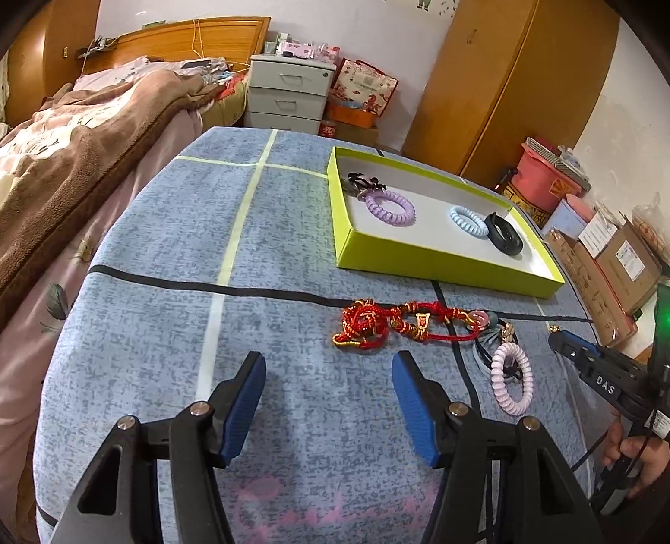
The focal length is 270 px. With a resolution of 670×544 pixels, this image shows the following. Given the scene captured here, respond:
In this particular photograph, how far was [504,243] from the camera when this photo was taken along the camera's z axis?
0.265 metres

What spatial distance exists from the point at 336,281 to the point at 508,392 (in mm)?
151

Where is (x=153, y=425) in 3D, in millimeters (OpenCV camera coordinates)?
(-60, 50, 61)

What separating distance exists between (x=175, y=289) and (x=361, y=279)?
0.122 metres

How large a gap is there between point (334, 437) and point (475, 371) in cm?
10.7

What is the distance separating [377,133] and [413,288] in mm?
1526

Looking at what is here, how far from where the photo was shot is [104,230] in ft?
1.033

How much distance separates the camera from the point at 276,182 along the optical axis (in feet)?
0.786

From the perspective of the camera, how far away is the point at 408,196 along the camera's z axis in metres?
0.288

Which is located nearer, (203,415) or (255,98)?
(203,415)

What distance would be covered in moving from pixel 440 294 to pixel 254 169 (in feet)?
0.693

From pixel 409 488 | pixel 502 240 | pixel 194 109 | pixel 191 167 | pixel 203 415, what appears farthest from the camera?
pixel 194 109

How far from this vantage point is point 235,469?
0.087 m

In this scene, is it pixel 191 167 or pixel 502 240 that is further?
pixel 502 240

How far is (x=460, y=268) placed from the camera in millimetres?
191

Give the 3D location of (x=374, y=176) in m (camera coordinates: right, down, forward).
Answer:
(0.044, -0.108, 0.284)

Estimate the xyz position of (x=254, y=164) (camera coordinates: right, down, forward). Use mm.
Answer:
(-84, -116, 257)

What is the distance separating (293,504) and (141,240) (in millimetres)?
187

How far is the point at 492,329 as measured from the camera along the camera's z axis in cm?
17.6

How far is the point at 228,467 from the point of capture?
3.39 inches

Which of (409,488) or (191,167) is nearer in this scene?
(409,488)

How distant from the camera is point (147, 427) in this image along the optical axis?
60 millimetres

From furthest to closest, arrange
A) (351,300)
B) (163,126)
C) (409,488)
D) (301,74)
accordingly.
(301,74), (163,126), (351,300), (409,488)
